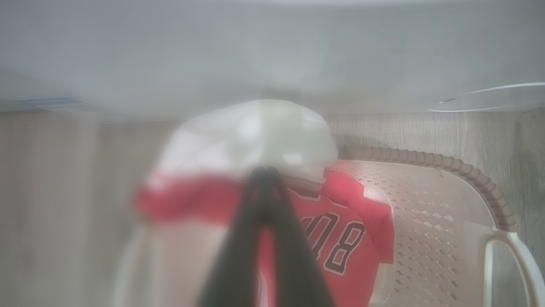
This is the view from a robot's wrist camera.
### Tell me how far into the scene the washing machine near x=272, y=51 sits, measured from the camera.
About 14.7 centimeters

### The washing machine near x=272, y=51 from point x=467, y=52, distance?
About 15.0 centimeters

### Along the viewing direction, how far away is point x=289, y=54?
About 15.2 centimeters

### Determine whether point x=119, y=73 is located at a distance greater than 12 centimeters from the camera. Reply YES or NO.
YES

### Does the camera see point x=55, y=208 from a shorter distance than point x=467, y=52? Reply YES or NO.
NO

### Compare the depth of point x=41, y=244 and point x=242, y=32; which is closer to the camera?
Point x=242, y=32

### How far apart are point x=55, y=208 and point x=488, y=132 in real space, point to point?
About 74.3 centimeters

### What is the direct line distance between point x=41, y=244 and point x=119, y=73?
About 36.7 centimeters

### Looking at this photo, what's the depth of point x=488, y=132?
About 34.7 centimeters

